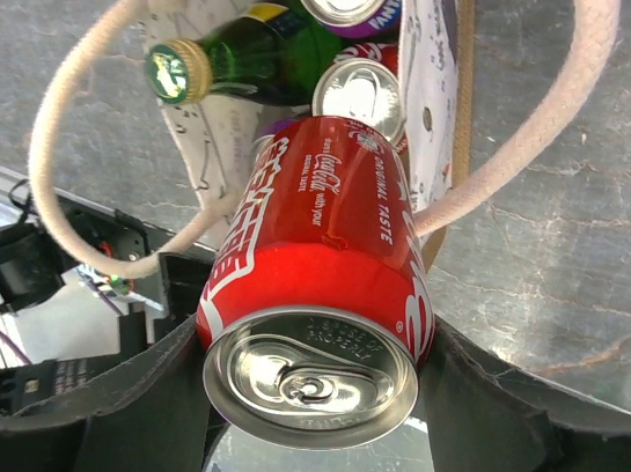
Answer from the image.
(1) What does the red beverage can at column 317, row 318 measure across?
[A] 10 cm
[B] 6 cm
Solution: B
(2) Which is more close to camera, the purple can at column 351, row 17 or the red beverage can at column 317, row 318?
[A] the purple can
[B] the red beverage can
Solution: B
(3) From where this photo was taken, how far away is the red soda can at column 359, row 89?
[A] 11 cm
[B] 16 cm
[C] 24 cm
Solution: C
